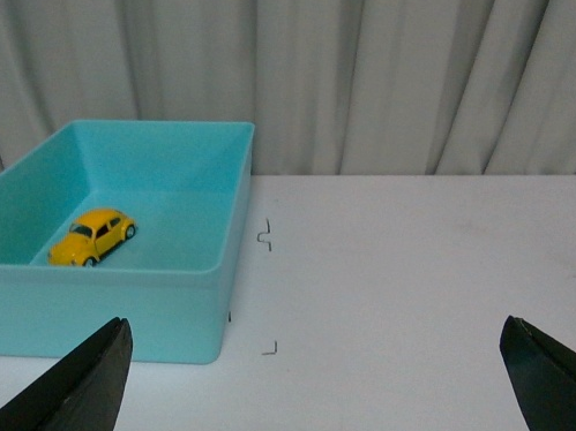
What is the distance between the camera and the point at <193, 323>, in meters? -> 0.349 m.
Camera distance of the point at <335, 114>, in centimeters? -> 59.8 cm.
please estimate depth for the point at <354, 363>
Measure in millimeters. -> 390 mm.
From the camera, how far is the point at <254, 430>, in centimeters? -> 33.2 cm.
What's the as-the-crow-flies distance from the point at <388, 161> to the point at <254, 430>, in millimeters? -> 412 mm.
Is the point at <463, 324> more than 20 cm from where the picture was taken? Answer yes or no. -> Yes.
